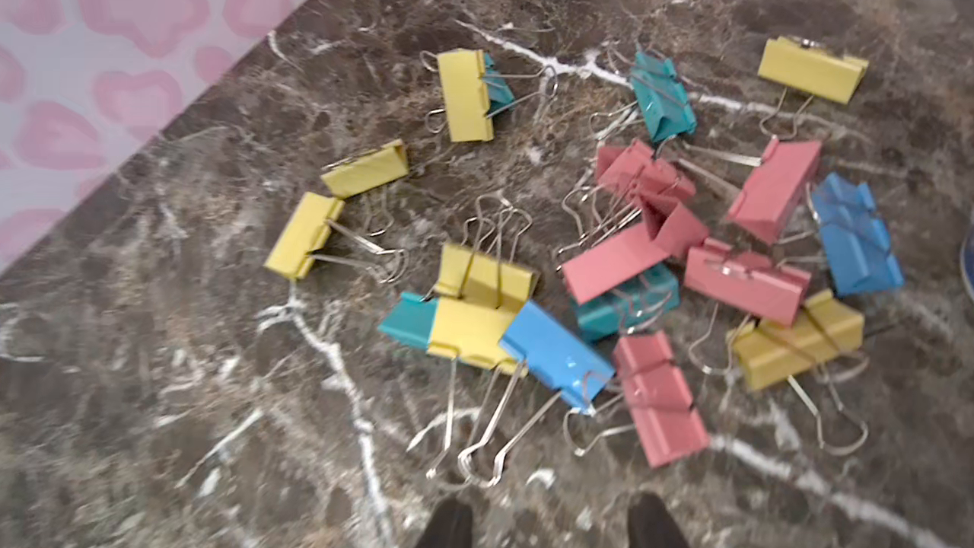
[request] If you kept only the pixel columns with index above width / 2, would the blue binder clip at pixel (844, 208) still be visible? Answer in JSON.
[reply] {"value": "yes"}
[request] After a 90-degree counterclockwise rotation of the image, is the teal clip at pixel (646, 297) positioned above or below the blue binder clip at pixel (844, 208)? Answer in JSON.
[reply] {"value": "below"}
[request] Suppose the picture is rotated 270 degrees counterclockwise. Is the teal clip at pixel (646, 297) then in the top or bottom half? Answer in JSON.
[reply] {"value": "bottom"}
